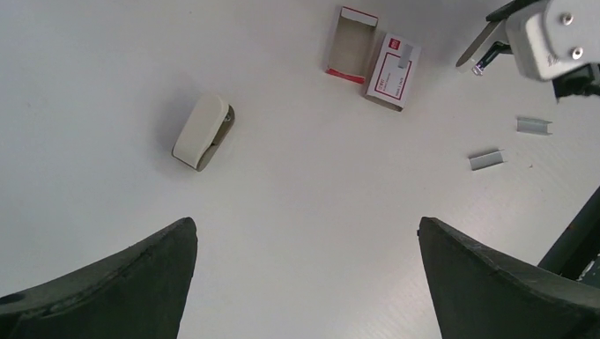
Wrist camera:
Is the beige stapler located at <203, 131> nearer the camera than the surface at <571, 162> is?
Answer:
yes
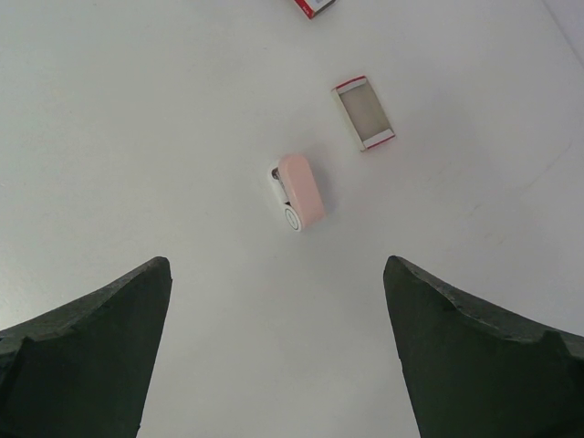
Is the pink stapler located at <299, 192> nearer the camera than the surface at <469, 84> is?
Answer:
yes
